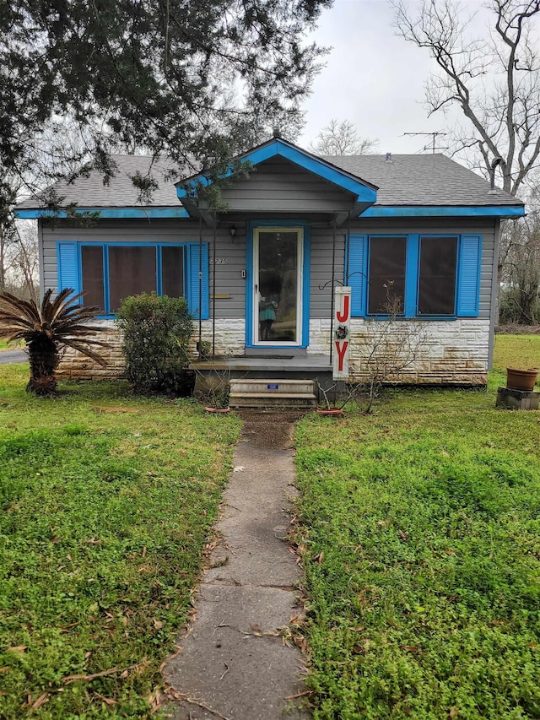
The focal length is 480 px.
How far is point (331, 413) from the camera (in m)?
6.742
